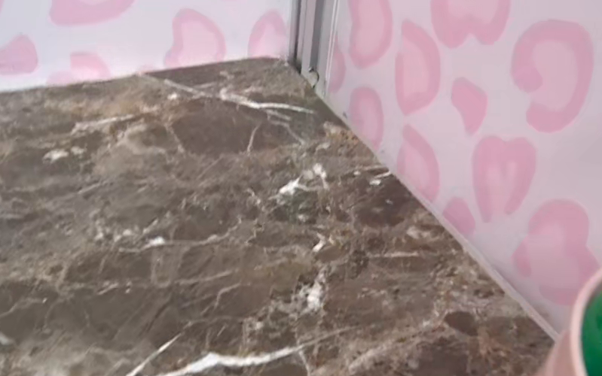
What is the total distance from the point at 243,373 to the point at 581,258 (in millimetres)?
215

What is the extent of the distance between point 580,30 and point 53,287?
312mm

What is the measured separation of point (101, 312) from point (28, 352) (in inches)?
1.45

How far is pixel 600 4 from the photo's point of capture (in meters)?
0.291

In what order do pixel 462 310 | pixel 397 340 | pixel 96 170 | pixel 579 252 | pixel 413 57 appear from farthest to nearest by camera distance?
pixel 413 57, pixel 96 170, pixel 579 252, pixel 462 310, pixel 397 340

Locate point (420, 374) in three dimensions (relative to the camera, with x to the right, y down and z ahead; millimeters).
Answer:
(57, 84, 235)

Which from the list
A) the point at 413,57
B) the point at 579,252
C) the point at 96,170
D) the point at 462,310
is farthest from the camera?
the point at 413,57

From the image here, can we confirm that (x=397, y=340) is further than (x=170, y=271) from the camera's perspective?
No

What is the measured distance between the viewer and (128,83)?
0.436m

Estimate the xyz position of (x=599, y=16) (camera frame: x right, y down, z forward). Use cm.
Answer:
(15.6, -8.1, 29.1)

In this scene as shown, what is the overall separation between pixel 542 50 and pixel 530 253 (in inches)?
4.65

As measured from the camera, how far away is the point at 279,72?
1.560 ft

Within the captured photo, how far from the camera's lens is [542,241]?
0.332m

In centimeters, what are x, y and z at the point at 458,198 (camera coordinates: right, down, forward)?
(11.9, 1.0, 39.6)

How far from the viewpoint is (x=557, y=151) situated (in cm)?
31.9

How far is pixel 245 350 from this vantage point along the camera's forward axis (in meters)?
0.236

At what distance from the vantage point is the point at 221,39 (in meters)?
0.493

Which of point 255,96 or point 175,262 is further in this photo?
point 255,96

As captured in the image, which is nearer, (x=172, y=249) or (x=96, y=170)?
(x=172, y=249)

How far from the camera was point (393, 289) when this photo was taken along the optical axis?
0.278 meters

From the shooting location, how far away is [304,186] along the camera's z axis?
1.131 ft

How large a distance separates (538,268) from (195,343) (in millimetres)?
231

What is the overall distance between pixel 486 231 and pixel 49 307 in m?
0.292
